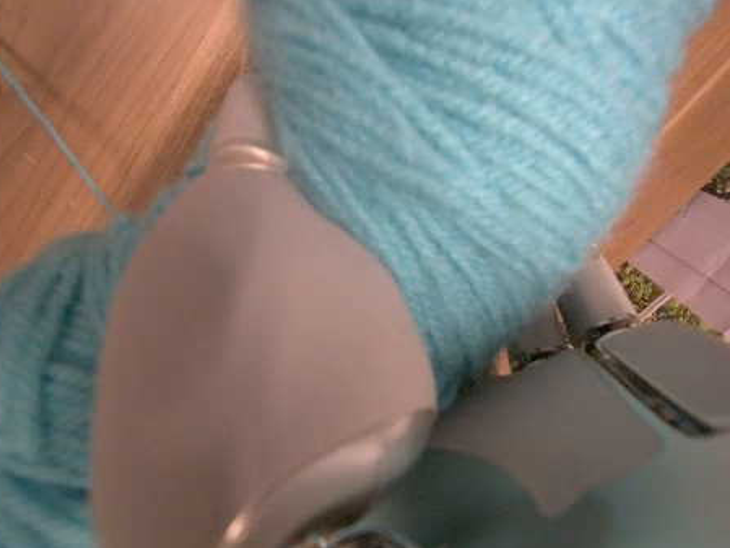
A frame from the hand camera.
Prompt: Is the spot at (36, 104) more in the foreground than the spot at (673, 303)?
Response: Yes

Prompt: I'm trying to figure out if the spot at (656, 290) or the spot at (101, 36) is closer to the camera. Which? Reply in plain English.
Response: The spot at (101, 36), I think.

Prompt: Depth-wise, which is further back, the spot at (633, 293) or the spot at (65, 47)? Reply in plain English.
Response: The spot at (633, 293) sits farther back.

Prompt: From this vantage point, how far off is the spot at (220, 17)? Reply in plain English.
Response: 28.0 centimetres or so.

